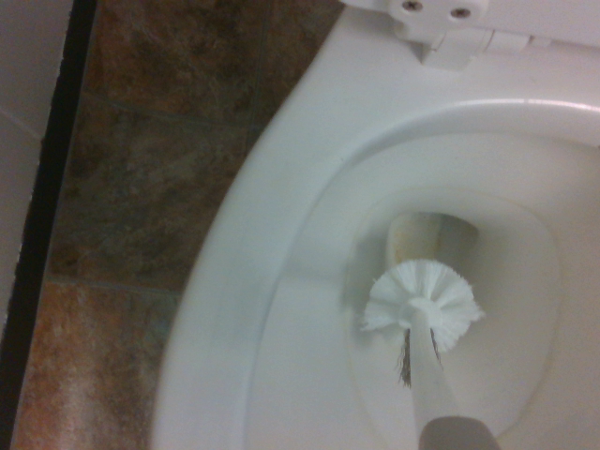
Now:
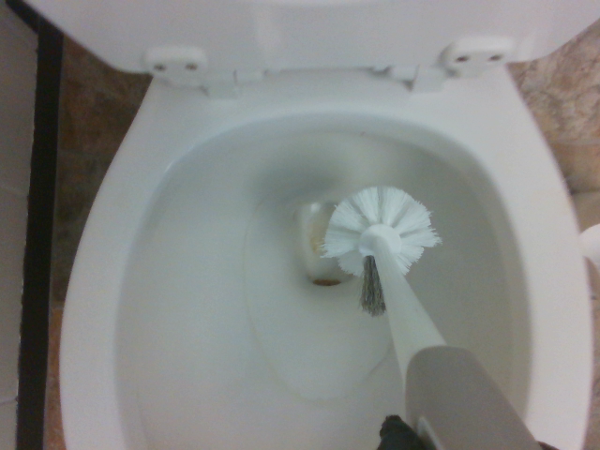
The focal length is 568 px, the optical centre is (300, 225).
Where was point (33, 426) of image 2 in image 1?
[15, 369]
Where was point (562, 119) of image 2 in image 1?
out of view
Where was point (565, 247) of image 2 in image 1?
out of view
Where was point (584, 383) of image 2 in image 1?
out of view
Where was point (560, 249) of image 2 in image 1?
out of view
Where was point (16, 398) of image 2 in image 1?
[1, 335]
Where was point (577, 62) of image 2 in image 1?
out of view
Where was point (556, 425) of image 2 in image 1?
out of view
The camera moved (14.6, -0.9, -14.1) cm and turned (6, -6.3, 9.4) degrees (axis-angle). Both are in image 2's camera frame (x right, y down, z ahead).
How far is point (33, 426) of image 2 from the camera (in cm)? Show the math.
In image 1: (15, 369)
Lens distortion: small
With the camera's turn undone = (15, 369) rotated by (-6, 6.3, -9.4) degrees = (112, 466)
Shift in x = 112 − 33 = 79 px
Pixels from centre = 112 − 300 = -188 px
Depth = (focal length × move right − pixels from centre × move ahead) / shift = (568 × 14.6 − (-188) × (-14.1)) / 79 = (8292.8 − 2650.8) / 79 = 5642 / 79 = 71.4 cm
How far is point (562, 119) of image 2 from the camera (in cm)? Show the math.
In image 1: out of view, so can't triangulate
Estimated depth ≈ 77.5 cm
